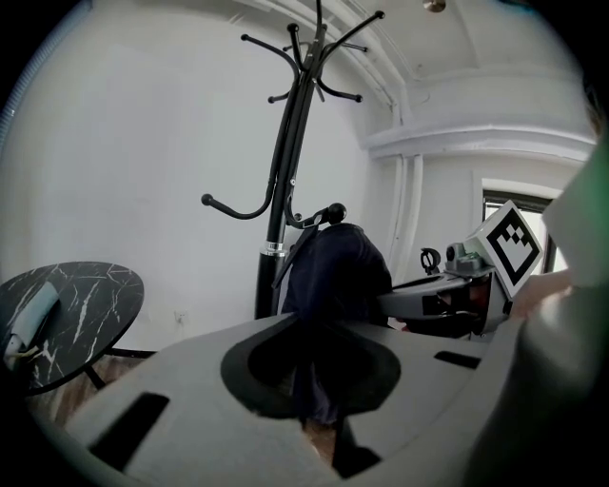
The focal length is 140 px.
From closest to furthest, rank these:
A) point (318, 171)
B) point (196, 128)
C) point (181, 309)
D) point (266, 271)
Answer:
point (266, 271)
point (196, 128)
point (181, 309)
point (318, 171)

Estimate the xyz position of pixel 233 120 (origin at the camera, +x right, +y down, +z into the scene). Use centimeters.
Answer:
(-41.4, -71.1, 63.2)

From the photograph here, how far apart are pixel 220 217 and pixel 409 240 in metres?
1.522

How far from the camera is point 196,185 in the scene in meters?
0.619

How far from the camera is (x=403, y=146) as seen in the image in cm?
109.4

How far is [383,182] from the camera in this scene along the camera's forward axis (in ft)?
4.724

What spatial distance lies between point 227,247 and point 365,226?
1.371m

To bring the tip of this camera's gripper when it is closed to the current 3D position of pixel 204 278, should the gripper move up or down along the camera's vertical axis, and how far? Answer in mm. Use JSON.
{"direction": "down", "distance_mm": 154}

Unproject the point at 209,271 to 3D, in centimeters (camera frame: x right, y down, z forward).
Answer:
(-55.3, 16.9, 73.8)

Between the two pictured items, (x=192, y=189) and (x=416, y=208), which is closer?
(x=192, y=189)

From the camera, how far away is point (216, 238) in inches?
28.86

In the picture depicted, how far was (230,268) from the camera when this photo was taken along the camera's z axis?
808mm

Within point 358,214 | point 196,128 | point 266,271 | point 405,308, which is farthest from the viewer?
point 358,214

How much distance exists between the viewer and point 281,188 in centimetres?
23.5

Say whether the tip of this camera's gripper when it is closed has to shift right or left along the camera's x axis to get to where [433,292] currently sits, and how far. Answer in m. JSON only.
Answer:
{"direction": "right", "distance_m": 0.102}

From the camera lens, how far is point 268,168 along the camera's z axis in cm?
82.3

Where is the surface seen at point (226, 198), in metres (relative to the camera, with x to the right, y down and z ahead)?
(-0.435, -0.247, 0.725)

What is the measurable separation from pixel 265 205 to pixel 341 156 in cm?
120.6

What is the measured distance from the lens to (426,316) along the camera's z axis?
98 millimetres

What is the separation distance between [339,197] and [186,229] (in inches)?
45.17

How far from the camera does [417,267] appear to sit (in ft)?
3.738

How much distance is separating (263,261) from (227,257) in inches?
25.86

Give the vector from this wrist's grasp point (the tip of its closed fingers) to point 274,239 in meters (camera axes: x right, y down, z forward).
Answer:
(-0.063, -0.059, 0.145)

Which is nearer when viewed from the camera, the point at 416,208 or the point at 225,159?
the point at 225,159

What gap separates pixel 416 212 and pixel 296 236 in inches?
44.76

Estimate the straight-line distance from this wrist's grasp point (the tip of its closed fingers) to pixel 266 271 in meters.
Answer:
0.166
